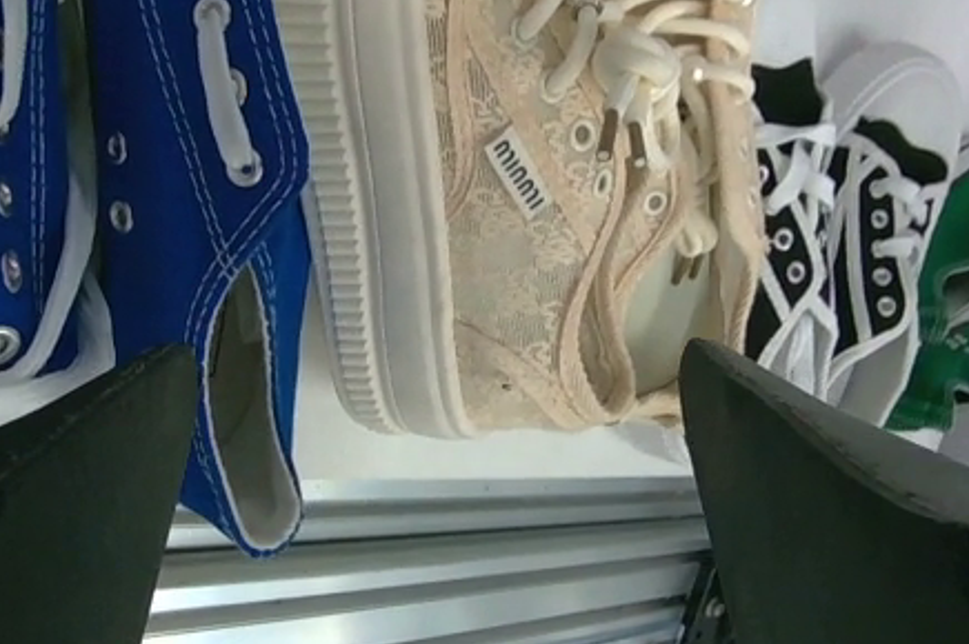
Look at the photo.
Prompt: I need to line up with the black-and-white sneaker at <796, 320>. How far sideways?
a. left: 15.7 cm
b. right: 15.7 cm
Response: b

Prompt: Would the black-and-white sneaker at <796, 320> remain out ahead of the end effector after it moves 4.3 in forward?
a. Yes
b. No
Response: a

